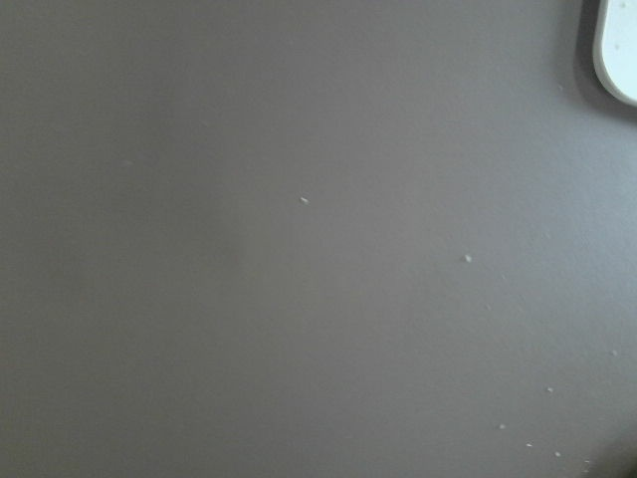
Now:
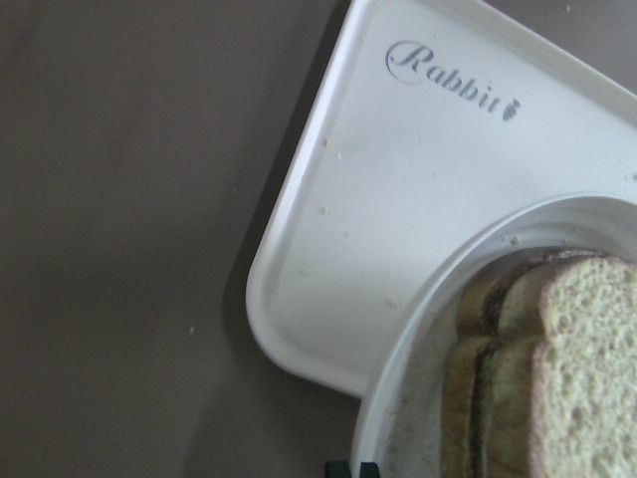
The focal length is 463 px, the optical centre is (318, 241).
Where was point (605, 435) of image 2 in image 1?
out of view
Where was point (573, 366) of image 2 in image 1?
out of view
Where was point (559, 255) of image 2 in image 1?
out of view
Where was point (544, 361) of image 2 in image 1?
out of view
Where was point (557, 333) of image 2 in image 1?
out of view
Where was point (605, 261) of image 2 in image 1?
out of view
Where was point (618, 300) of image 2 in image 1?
out of view
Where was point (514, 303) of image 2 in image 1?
out of view
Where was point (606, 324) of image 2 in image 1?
out of view
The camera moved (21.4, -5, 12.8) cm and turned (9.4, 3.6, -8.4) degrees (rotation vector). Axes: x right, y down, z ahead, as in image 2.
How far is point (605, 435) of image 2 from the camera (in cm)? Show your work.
Match in image 1: out of view, so can't triangulate
Depth by eye ≈ 14.3 cm
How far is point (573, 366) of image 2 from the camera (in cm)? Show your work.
Match in image 1: out of view, so can't triangulate
Depth by eye ≈ 14.5 cm
